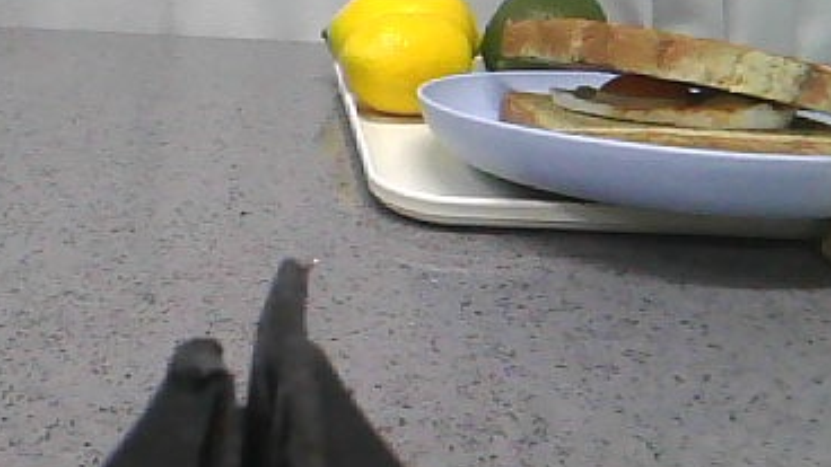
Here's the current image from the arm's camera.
Could a parallel gripper set to 10 centimeters close around the lemon at x=398, y=50? Answer: Yes.
Quick check: how far is the lemon at x=398, y=50 from the tray at x=412, y=163 (cm)? Answer: 7.9
How far into the scene is the tray at x=412, y=163, counting from the camera (cm)? Answer: 52.8
How far is the lemon at x=398, y=50 from where the picture was taken (cm)? Answer: 58.0
